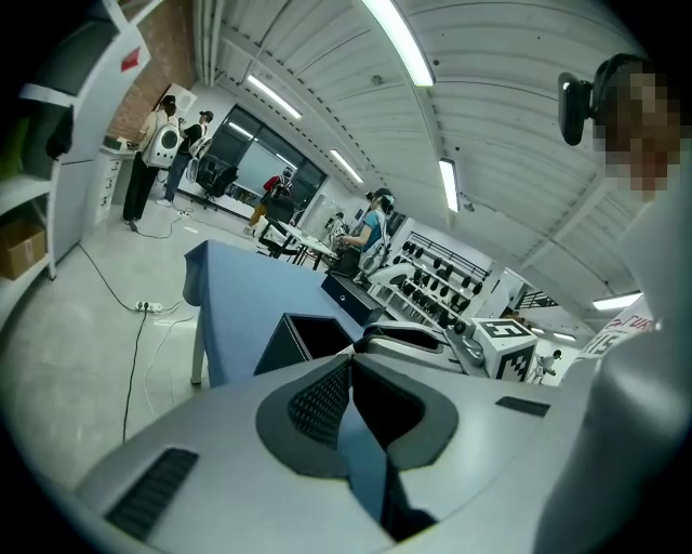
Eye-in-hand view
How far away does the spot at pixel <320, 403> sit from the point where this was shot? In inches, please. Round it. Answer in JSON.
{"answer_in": 3}
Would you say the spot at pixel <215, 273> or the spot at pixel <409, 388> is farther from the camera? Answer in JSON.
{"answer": "spot at pixel <215, 273>"}
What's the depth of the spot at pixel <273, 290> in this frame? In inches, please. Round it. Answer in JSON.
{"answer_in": 17}
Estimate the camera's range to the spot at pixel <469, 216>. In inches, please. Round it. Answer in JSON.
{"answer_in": 112}
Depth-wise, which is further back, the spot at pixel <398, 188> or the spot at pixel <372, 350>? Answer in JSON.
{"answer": "spot at pixel <398, 188>"}
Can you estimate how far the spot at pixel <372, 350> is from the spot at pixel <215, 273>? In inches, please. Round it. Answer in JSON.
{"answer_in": 15}
